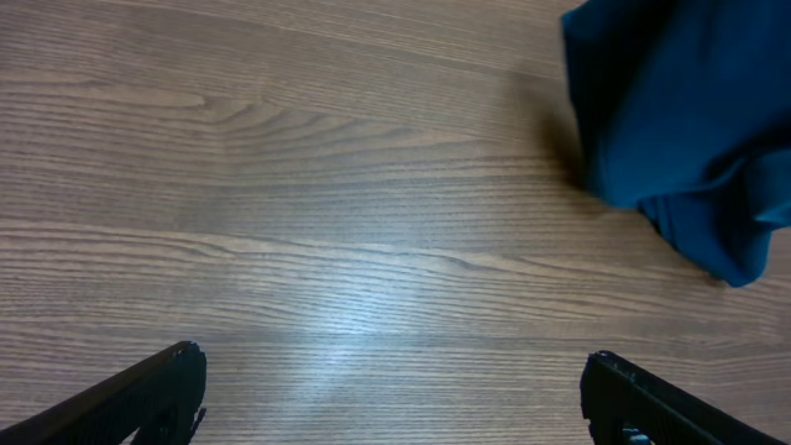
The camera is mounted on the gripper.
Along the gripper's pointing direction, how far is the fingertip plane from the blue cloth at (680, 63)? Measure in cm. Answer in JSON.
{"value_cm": 24.7}
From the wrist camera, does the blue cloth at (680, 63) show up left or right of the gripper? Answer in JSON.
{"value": "right"}
